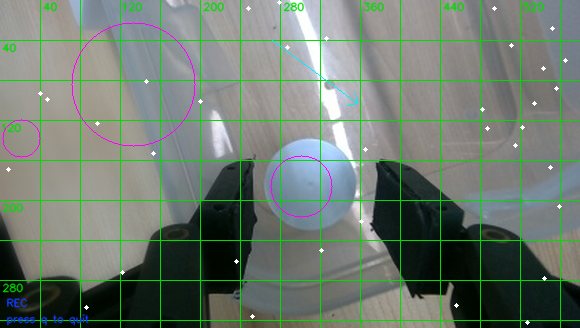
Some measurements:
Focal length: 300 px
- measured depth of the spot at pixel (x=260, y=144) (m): 0.185
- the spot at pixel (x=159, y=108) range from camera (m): 0.184
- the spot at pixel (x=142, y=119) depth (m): 0.184
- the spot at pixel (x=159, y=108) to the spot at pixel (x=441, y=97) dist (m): 0.176
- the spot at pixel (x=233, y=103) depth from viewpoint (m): 0.184
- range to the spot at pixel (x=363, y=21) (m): 0.184
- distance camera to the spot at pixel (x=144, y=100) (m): 0.183
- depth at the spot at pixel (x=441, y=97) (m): 0.186
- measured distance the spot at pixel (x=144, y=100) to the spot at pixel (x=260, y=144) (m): 0.077
